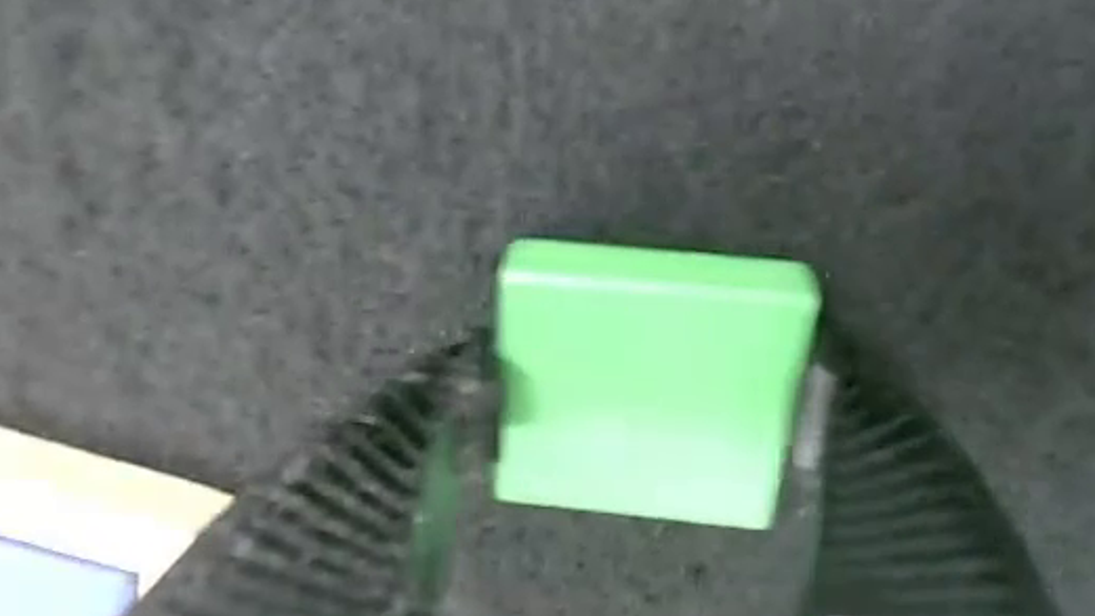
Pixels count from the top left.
Would the green square make it through a 0.9 inches-wide passage? Write 1 for yes and 0 for no.
0
Quick one: depth of the green square?
~4.5 inches
